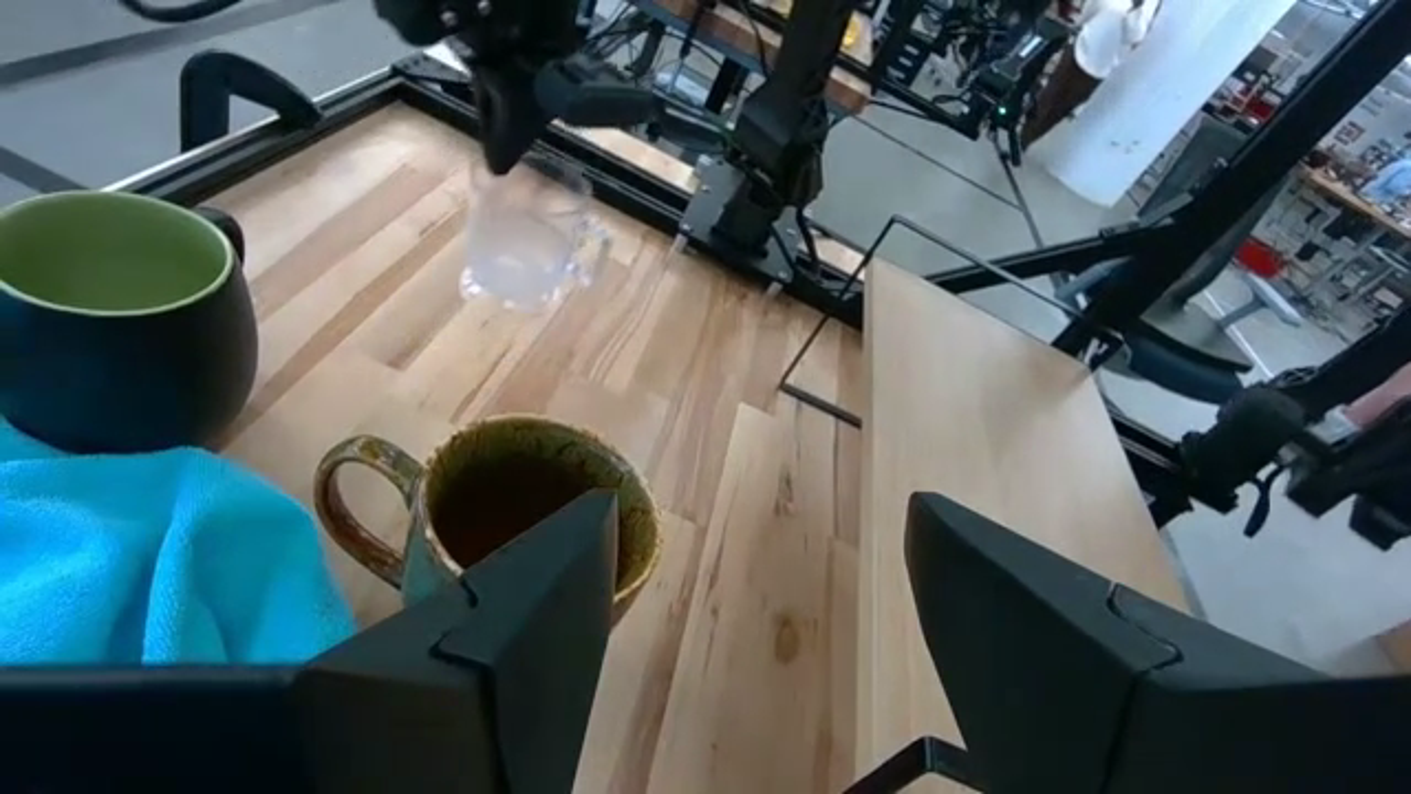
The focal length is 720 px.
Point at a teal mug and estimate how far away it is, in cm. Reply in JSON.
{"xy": [128, 345], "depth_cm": 28.8}
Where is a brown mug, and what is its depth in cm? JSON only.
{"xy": [516, 464], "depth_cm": 33.6}
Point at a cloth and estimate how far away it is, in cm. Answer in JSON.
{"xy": [164, 572], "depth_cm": 28.4}
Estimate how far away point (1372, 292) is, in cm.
373.9
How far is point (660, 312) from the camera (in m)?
0.636
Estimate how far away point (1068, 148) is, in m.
4.565
